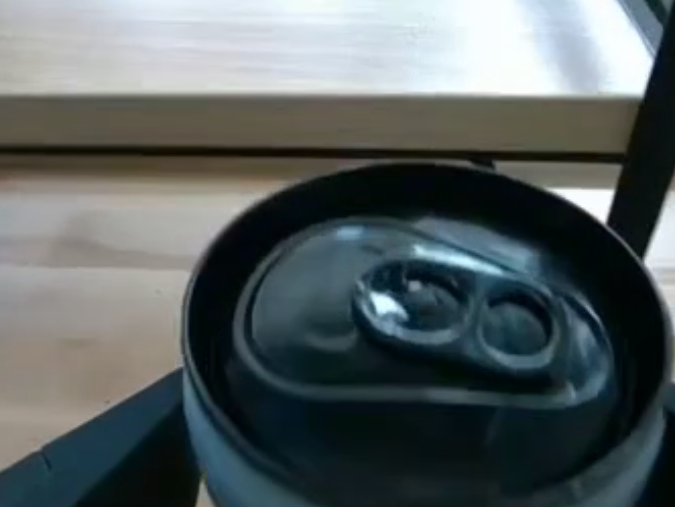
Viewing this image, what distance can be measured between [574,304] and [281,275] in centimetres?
3.8

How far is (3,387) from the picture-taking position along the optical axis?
0.26 meters

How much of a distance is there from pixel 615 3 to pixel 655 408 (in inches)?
4.76

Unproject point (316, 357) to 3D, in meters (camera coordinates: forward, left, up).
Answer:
(0.077, 0.002, -0.012)

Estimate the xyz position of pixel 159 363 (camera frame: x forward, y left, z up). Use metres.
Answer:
(0.269, 0.073, -0.045)

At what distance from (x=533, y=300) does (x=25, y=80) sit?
0.11 meters

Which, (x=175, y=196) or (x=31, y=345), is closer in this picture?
(x=31, y=345)

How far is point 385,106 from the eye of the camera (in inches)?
5.11

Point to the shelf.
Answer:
(155,17)

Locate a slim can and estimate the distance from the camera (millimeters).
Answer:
[421, 355], 74 millimeters

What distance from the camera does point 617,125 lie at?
127 millimetres

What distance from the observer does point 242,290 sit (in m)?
0.09

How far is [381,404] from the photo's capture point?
72 millimetres

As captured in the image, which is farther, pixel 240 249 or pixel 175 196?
pixel 175 196

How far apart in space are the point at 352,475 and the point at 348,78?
0.09m

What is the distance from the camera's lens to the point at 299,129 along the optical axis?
0.13 m

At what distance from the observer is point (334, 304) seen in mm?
81

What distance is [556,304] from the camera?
8.0cm

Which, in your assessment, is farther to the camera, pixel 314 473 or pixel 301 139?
pixel 301 139
